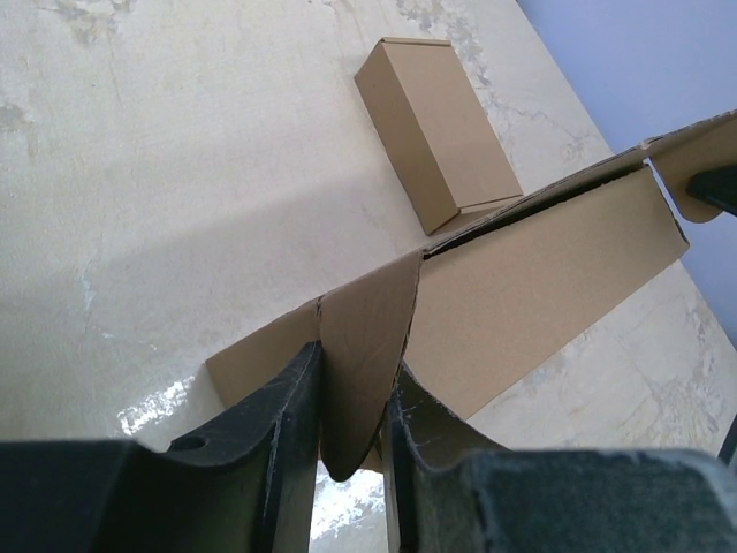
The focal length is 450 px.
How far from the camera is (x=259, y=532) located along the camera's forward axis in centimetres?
6.8

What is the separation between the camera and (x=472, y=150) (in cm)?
41.6

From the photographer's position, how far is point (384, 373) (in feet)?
0.36

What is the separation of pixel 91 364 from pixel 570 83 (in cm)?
73.3

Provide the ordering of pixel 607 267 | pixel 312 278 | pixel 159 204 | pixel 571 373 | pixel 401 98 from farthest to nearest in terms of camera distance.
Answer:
pixel 571 373 > pixel 401 98 > pixel 312 278 > pixel 159 204 > pixel 607 267

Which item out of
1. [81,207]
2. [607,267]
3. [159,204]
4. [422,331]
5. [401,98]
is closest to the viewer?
[422,331]

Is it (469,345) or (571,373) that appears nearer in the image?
(469,345)

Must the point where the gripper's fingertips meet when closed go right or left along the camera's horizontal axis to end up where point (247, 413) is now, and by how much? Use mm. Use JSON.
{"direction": "left", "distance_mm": 17}

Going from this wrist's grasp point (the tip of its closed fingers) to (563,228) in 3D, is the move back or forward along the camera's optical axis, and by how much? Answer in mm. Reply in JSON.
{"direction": "forward", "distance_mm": 66}

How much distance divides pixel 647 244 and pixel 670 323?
40.7 cm

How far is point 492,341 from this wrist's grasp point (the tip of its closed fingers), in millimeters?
60

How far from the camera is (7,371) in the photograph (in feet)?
0.81

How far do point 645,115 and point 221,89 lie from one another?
589 millimetres

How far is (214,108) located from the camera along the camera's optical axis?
360 millimetres

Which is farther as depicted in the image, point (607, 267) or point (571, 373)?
point (571, 373)

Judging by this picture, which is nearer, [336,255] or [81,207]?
[81,207]

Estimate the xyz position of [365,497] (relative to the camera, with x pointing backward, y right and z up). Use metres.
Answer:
(-0.317, -0.007, -0.154)

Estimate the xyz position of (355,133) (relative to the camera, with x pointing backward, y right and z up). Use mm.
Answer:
(-423, -20, 139)

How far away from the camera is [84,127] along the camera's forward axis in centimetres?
30.7

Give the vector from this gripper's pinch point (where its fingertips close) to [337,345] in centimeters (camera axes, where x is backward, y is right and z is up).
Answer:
(1.9, -0.3, 0.6)

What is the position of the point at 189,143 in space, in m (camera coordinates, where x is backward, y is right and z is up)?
(-0.340, -0.142, 0.104)

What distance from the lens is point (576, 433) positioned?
434 mm

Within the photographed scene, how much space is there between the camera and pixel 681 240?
272mm

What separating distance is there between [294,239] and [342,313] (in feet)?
0.77

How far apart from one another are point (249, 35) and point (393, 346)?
1.294 ft

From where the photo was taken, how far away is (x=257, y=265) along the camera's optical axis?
0.34m

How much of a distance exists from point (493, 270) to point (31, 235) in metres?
0.27
